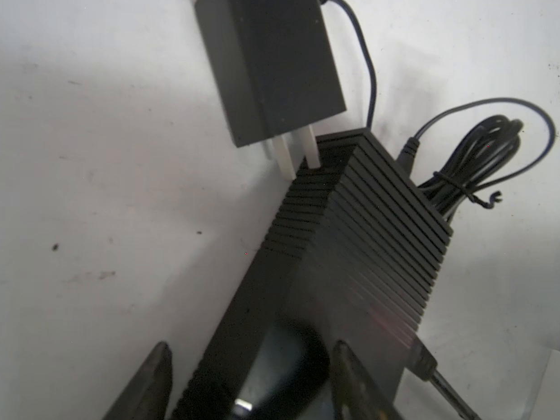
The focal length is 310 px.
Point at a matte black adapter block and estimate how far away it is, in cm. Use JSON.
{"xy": [258, 4], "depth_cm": 9.2}
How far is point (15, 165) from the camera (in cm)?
8.0
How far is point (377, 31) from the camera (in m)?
0.151
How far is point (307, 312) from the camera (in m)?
0.093
